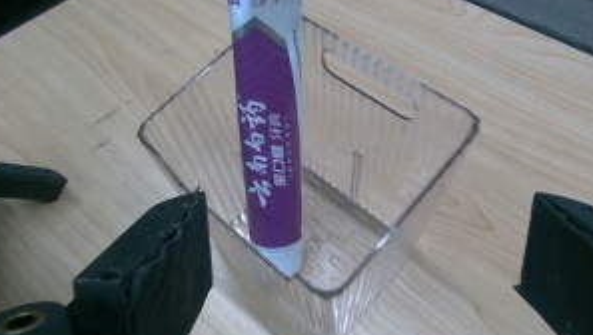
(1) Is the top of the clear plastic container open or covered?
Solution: Open
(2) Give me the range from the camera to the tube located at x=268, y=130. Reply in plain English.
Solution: 0.198 m.
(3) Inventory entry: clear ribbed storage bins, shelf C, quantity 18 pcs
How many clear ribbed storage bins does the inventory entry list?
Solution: The entry lists 18 pieces.
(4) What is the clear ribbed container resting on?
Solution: A light wood-grain surface
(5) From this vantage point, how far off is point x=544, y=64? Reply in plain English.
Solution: It's roughly 0.333 m from the lens.
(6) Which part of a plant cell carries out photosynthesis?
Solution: The chloroplast
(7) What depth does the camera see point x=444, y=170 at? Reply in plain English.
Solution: 0.152 m, roughly.
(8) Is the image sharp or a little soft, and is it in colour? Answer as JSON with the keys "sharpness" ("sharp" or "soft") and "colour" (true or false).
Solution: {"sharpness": "soft", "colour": true}
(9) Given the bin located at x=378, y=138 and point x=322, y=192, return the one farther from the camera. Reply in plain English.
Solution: Point x=322, y=192 lies farther out.
